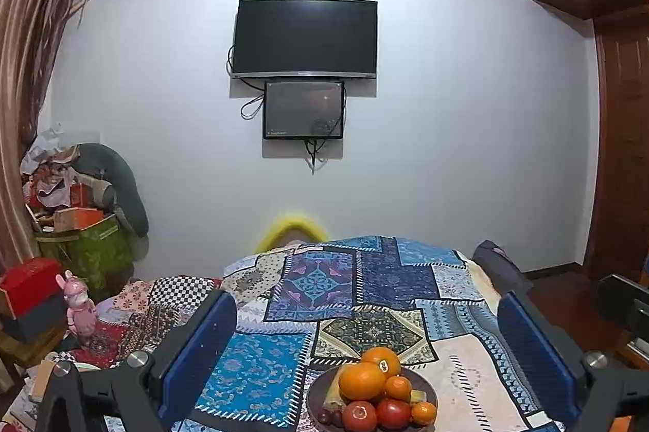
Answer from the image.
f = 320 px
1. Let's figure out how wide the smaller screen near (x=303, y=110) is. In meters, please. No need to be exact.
0.40
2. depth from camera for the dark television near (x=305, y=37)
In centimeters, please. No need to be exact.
140
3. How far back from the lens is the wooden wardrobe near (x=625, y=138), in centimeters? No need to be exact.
164
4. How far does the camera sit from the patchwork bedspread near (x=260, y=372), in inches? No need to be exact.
18
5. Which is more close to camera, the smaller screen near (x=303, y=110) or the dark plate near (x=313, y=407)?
dark plate
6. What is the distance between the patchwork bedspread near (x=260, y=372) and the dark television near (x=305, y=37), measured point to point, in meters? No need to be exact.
1.46
